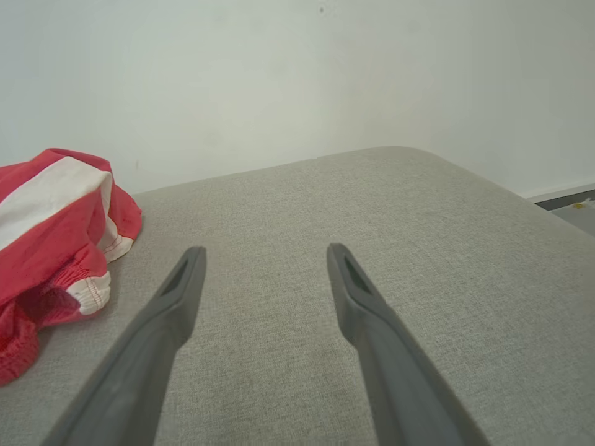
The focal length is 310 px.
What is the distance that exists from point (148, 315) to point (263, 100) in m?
0.586

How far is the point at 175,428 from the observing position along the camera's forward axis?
0.154m

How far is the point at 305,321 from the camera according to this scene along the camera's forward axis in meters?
0.206

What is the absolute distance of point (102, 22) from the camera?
0.486 meters

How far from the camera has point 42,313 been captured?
0.198 meters

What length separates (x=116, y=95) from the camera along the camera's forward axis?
53.6 centimetres

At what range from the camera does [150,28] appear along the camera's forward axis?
1.664ft

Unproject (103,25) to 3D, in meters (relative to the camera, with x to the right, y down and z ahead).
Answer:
(-0.316, -0.323, 0.488)

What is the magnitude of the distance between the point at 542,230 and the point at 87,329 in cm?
38.9

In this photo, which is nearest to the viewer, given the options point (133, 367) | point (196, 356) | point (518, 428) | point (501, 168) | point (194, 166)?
point (133, 367)

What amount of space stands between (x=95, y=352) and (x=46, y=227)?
0.091 meters

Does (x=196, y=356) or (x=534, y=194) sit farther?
(x=534, y=194)

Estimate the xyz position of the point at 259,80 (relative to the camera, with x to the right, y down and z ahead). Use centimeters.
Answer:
(-7.1, -26.5, 58.3)

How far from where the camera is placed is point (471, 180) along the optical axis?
0.391m

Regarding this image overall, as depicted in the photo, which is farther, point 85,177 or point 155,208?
point 155,208

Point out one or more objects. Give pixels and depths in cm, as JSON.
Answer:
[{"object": "garment", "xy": [23, 248], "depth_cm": 18.1}]

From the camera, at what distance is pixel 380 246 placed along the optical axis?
271 millimetres

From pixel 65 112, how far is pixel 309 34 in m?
0.460
